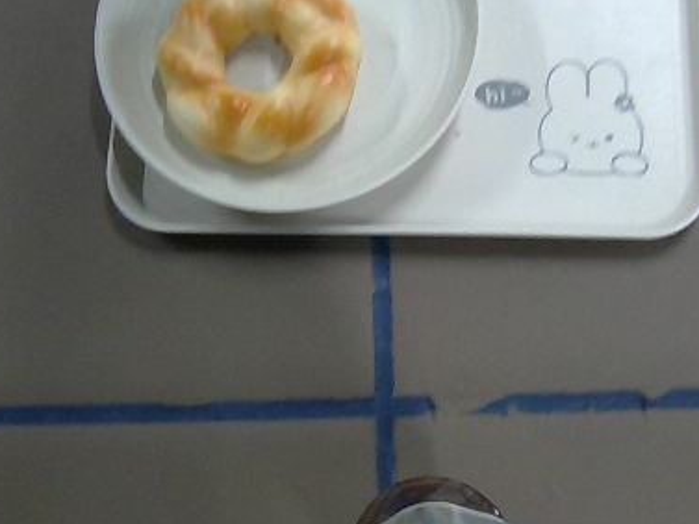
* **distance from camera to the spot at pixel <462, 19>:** 44.5 centimetres.
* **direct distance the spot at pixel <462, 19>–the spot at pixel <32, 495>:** 32.4 centimetres.
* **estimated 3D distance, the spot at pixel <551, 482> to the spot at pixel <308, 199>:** 18.1 centimetres.
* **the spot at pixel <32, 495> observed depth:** 43.0 centimetres.
